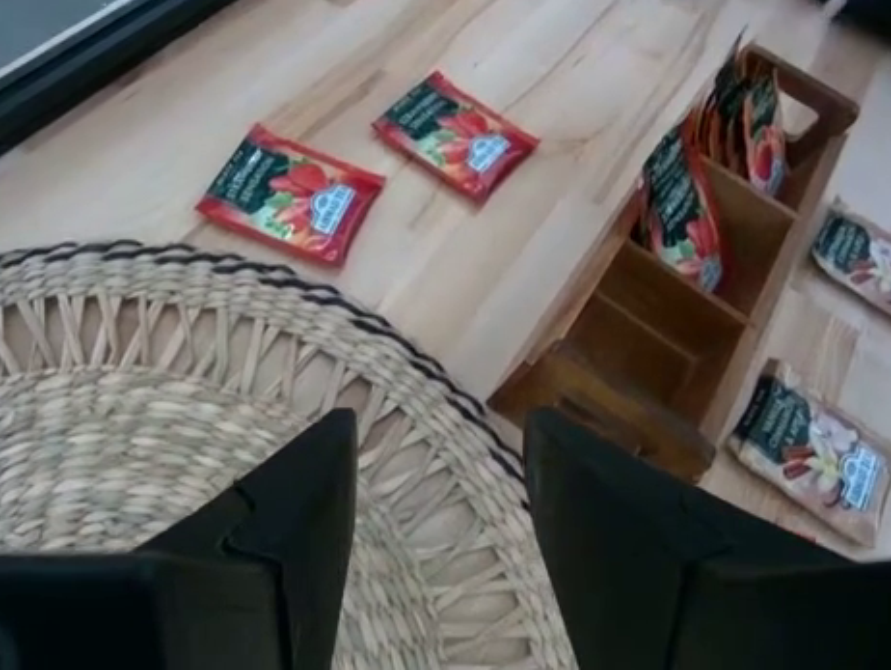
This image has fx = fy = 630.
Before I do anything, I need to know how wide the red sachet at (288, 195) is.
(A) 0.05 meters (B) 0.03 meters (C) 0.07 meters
C
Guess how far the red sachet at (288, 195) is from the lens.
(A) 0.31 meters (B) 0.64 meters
A
